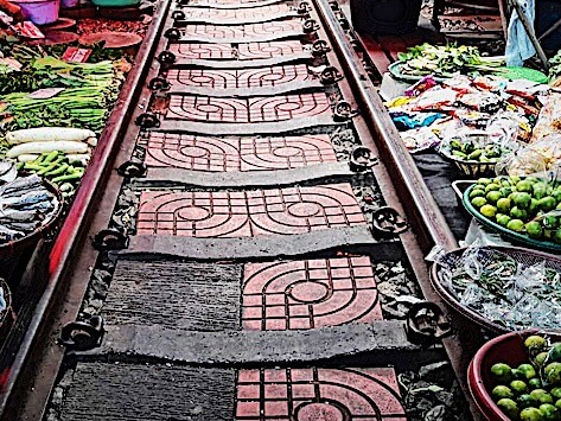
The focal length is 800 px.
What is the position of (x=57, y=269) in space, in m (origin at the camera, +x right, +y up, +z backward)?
(-0.98, -0.26, -3.45)

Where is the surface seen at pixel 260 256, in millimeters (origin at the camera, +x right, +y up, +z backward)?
(-105, -236, -4090)

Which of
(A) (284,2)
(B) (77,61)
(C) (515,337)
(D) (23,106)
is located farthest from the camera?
(A) (284,2)

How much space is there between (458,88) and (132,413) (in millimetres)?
4046

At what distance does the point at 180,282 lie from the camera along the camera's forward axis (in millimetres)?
3894

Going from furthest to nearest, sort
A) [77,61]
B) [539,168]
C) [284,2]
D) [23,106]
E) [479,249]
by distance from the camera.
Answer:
[284,2]
[77,61]
[23,106]
[539,168]
[479,249]

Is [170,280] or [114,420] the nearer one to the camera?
[114,420]

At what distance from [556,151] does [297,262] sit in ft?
5.48

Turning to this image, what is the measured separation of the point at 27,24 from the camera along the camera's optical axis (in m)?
7.94

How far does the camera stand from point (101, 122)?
5.80 meters

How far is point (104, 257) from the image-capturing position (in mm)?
3978

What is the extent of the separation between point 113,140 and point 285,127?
142cm

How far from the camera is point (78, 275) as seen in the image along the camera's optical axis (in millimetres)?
3684

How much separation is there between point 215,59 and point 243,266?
4.16m

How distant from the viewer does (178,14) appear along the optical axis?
29.4 ft

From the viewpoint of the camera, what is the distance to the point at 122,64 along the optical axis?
292 inches

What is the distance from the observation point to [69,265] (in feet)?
11.9

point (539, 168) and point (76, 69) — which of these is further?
point (76, 69)

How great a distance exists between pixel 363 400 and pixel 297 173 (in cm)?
221

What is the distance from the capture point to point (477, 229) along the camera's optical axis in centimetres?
404

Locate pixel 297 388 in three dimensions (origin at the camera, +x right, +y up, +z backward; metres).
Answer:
(0.06, -0.69, -3.14)

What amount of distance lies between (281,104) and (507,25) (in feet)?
10.2

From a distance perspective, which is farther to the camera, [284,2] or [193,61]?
[284,2]
